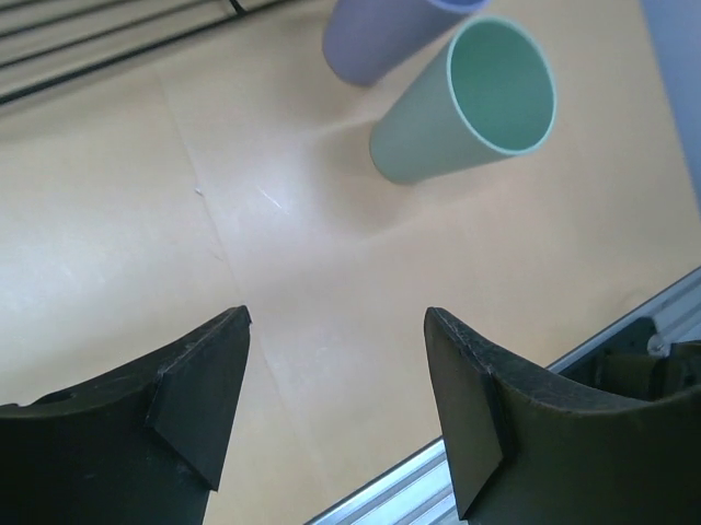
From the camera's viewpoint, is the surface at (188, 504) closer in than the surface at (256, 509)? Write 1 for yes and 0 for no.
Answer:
1
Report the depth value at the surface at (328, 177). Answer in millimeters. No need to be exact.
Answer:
Around 341 mm.
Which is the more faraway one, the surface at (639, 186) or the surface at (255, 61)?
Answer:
The surface at (639, 186) is more distant.
